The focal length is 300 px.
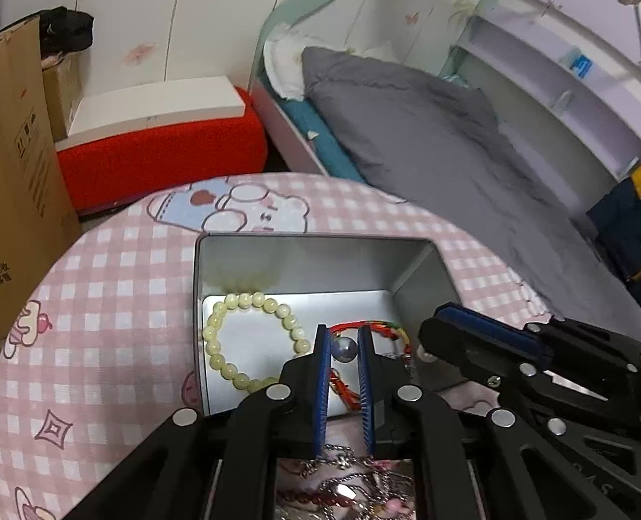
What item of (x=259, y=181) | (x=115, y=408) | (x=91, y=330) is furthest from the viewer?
(x=259, y=181)

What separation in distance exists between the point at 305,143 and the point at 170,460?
3.018 feet

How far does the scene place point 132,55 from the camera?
0.78m

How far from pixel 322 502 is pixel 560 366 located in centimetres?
14.2

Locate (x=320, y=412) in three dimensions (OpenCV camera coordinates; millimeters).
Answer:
(-1, 41, 75)

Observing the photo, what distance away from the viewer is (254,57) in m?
1.05

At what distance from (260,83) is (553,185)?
1.44 m

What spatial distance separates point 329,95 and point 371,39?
63.5 centimetres

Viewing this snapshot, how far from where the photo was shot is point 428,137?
0.89 m

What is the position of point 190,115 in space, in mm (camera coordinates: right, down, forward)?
(-435, -470, 857)

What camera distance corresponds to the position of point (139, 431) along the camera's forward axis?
5.06 inches

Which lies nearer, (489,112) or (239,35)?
(239,35)

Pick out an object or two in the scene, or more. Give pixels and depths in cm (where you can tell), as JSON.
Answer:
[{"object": "red cord bracelet", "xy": [382, 328]}, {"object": "pale bead bracelet", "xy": [243, 334]}, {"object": "pearl earring", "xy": [344, 349], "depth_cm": 11.9}, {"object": "open tin", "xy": [303, 250], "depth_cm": 16.8}]

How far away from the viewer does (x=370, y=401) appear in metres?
0.08

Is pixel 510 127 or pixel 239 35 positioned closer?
pixel 239 35

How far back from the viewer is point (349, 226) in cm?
26.5

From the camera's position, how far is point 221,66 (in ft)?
3.38

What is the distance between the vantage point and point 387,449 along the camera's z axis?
0.215 feet
